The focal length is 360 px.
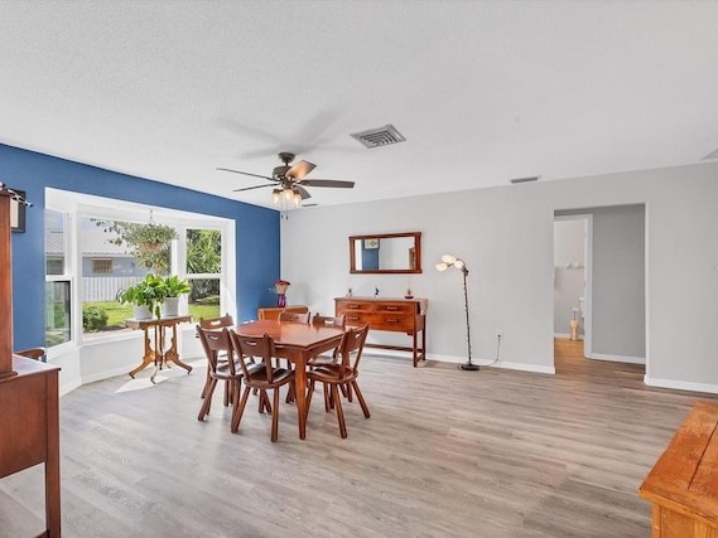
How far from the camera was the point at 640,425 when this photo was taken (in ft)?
9.81

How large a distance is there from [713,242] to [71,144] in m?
6.27

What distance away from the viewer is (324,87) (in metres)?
2.14

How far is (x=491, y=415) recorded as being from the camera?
3.19 meters

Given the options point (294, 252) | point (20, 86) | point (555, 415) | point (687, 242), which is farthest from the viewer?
point (294, 252)

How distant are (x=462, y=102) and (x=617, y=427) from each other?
2837 millimetres

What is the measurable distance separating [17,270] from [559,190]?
18.8 ft

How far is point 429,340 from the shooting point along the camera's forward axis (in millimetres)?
5233

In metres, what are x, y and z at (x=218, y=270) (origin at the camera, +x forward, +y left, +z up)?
(5.59, 2.22, -0.02)

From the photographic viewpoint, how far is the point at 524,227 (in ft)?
15.2

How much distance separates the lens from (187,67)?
6.29 ft

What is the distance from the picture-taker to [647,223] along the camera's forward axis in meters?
4.05

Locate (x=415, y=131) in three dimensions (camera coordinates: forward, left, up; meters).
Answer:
(2.85, -0.45, 1.09)

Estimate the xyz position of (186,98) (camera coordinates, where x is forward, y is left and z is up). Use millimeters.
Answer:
(2269, 1112, 1093)

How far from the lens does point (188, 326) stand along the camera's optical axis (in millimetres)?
5254

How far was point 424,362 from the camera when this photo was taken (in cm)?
507

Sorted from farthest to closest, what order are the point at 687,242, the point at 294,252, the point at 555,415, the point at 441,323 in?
the point at 294,252
the point at 441,323
the point at 687,242
the point at 555,415

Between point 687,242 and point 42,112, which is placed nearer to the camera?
point 42,112

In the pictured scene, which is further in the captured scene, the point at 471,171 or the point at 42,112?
the point at 471,171

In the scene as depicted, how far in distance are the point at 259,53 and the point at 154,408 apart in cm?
318

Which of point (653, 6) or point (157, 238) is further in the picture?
point (157, 238)

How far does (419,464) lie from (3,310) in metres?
2.37

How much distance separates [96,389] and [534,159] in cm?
523
